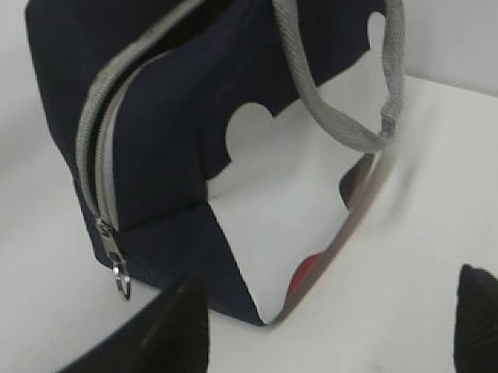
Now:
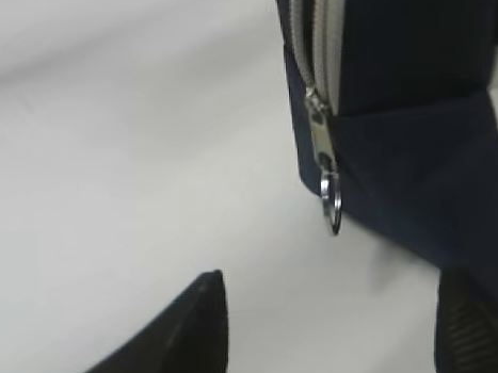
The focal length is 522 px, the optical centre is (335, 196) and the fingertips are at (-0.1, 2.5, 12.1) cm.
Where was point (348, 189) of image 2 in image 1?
[134, 266]
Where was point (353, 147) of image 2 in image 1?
[132, 245]
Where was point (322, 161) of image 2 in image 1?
[112, 256]
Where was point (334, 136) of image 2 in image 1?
[118, 241]
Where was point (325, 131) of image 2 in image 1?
[112, 240]
